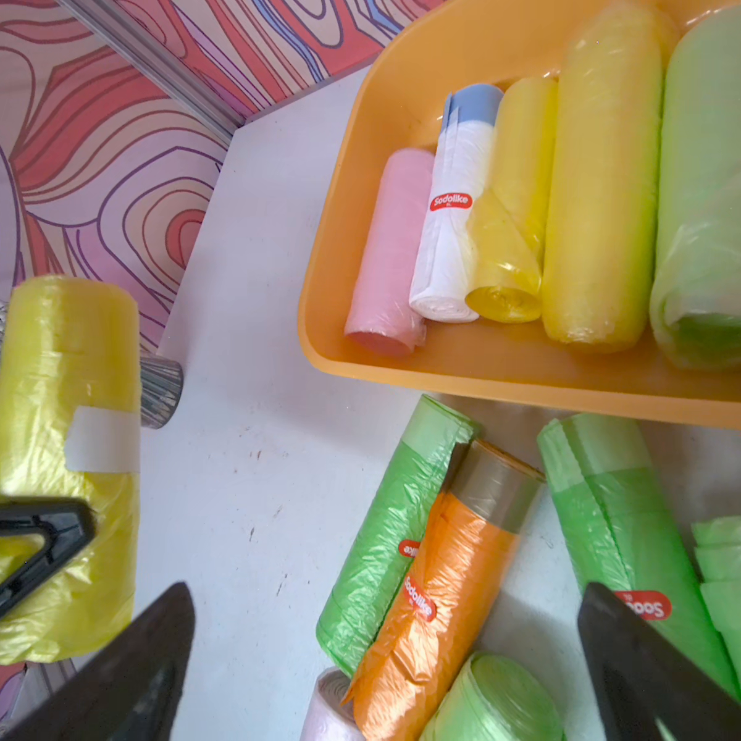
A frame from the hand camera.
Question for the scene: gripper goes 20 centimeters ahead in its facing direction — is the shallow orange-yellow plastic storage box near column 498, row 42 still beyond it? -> Yes
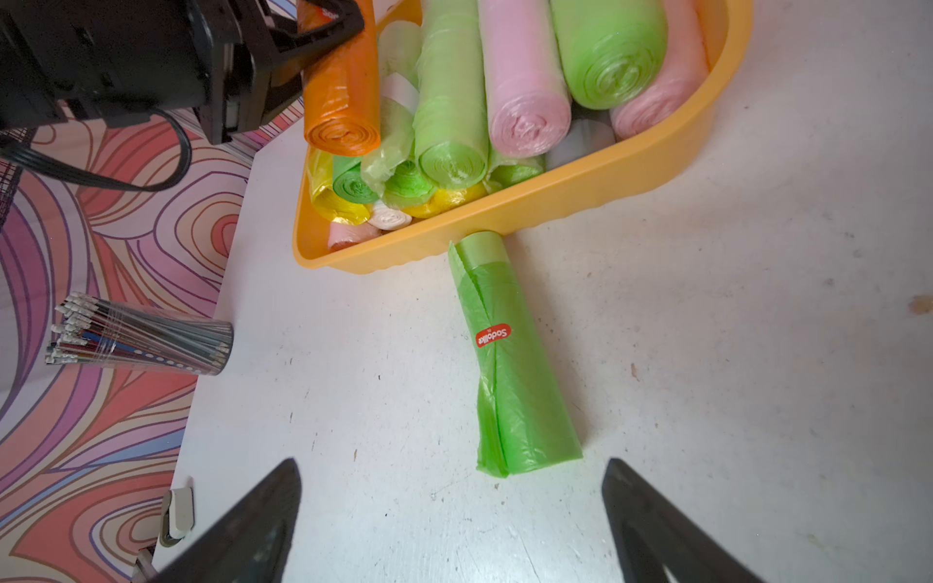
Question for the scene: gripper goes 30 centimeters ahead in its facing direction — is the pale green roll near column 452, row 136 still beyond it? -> No
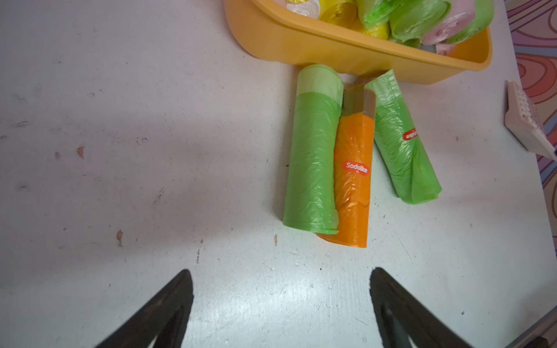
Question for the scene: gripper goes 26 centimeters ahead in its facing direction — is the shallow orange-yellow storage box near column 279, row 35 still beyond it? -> No
